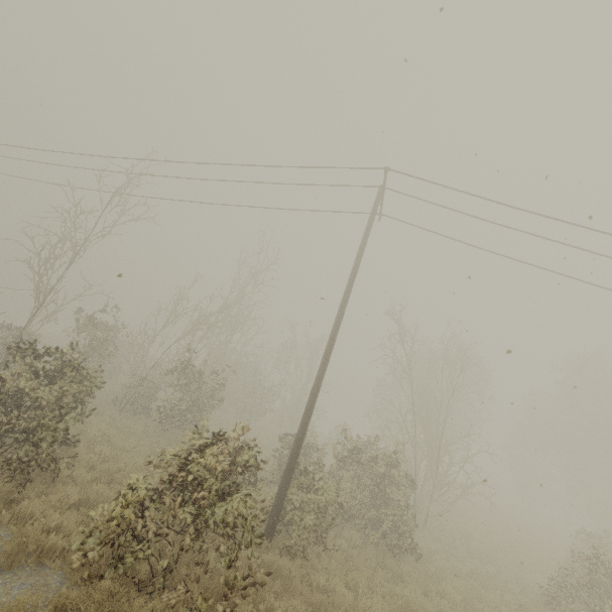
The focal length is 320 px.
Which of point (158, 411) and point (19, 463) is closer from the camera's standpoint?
point (19, 463)

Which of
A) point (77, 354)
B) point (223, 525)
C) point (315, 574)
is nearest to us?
point (223, 525)

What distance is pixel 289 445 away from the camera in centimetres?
1463

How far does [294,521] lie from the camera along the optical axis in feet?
28.7

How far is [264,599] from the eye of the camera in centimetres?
676

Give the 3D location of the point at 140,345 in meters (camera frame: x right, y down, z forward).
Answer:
(-8.82, 2.12, 17.06)

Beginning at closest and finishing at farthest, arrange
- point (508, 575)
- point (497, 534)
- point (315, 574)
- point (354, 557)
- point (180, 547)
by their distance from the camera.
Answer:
point (180, 547), point (315, 574), point (354, 557), point (508, 575), point (497, 534)

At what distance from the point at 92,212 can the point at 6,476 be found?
12.8 m

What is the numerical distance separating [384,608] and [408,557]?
17.2ft

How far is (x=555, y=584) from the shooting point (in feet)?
34.6

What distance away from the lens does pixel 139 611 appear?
476 centimetres

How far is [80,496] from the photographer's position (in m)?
7.90

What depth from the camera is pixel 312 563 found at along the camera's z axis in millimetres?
8615

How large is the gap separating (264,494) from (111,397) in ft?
41.2

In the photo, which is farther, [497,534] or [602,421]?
[602,421]

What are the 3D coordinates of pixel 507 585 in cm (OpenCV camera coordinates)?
(741, 1030, 1210)

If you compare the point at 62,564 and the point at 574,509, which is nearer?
the point at 62,564

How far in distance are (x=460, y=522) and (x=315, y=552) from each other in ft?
49.1

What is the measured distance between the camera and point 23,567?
18.2 ft

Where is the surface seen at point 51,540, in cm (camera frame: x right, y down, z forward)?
(-474, 438, 597)

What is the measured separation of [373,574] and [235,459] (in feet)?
20.3

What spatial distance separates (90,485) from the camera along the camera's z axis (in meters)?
8.96
